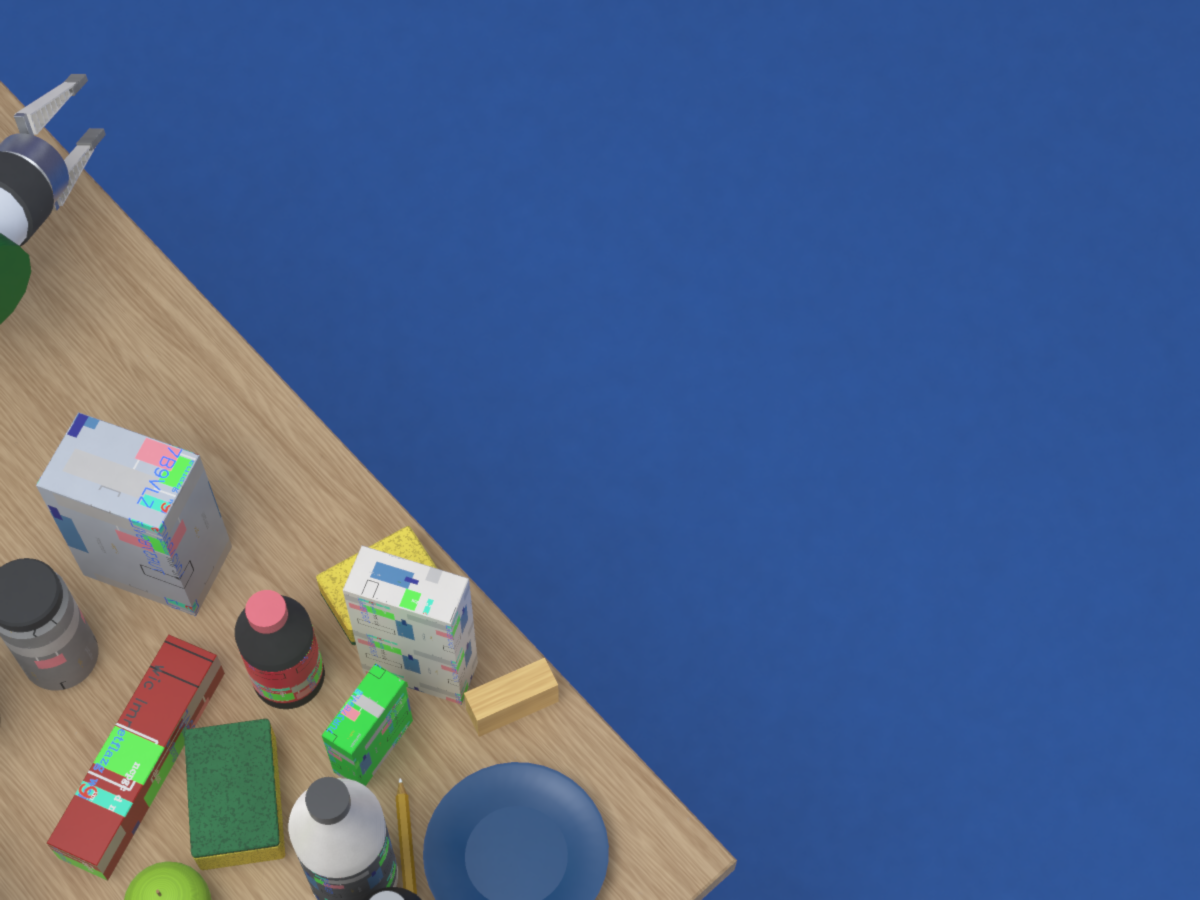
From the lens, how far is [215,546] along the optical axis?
1579 millimetres

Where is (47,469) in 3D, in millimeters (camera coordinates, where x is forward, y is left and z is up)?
(1466, 418, -15)

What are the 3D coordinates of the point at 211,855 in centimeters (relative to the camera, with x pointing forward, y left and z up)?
(146.0, 29.3, -30.6)

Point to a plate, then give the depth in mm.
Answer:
(516, 838), 1503 mm

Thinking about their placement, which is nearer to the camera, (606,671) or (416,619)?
(416,619)

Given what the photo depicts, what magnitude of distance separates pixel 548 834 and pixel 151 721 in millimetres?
320

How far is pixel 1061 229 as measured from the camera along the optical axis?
276.5 cm

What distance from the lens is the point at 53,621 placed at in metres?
1.46

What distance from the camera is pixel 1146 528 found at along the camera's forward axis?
2.54 metres

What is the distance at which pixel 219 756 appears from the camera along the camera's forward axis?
1.49 meters

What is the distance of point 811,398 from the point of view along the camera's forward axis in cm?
262.8

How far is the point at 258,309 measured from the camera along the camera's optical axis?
2.68 meters

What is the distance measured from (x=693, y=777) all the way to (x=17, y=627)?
3.653 ft

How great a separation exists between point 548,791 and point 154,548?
14.09 inches

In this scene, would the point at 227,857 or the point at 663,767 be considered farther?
the point at 663,767

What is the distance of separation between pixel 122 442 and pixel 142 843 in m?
0.31

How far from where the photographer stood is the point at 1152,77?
2.90 m

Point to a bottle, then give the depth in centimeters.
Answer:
[342, 840], 134.2 centimeters
